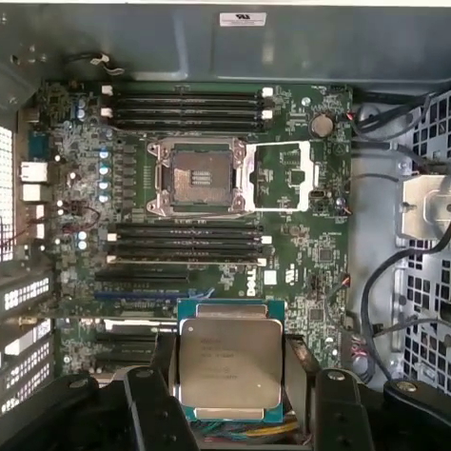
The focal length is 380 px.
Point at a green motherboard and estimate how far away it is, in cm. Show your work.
Position in the image: (188, 197)
Edge pixels: (49, 227), (346, 227)
Size in pixels = 346 - 49 = 297 px
Real size ~ 28.5 cm
Depth = focal length * real size / size in pixels = 380 * 28.5 / 297 = 36.5 cm
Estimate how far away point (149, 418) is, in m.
0.09
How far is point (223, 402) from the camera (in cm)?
15.8
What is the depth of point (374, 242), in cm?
37.8
